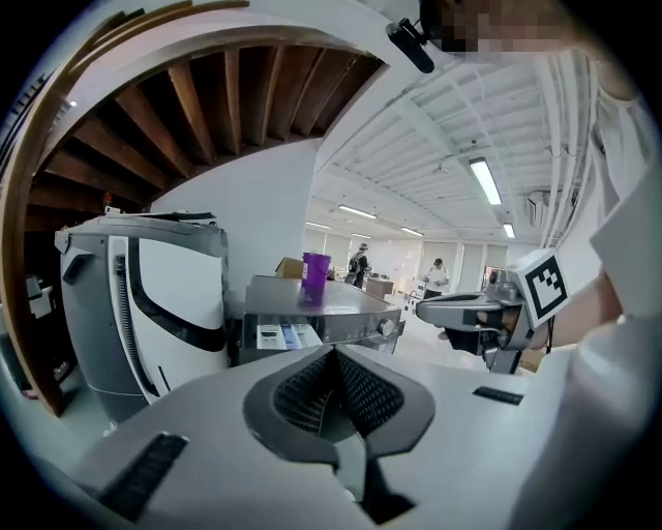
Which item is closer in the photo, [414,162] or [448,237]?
[414,162]

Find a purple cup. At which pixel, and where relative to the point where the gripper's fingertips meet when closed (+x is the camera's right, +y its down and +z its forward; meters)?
[313,274], offset (-0.094, -0.002, 0.717)

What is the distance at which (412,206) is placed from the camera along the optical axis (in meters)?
3.41

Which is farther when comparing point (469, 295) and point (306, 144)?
point (306, 144)

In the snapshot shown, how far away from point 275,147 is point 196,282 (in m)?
1.78

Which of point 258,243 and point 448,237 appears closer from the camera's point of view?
point 258,243

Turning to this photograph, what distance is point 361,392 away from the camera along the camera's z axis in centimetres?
7.0

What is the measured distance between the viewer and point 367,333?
51.9 cm

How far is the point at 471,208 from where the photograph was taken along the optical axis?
263.5 cm

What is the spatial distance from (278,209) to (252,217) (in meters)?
0.30

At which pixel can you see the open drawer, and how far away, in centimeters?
(278, 335), 38.2 centimeters

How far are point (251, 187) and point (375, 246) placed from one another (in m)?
5.55

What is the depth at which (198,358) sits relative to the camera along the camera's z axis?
411 millimetres

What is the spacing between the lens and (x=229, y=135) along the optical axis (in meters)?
0.97

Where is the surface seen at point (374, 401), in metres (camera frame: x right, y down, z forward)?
(0.022, 0.066, 0.060)

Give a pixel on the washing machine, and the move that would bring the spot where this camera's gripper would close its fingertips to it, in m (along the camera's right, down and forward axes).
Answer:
(331, 311), offset (-0.003, 0.096, 0.386)

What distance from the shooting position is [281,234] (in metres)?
1.75

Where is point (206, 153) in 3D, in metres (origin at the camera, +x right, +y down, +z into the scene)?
(-1.123, -1.016, 1.012)

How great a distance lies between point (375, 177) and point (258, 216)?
7.553 feet

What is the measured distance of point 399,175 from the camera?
94.69 inches
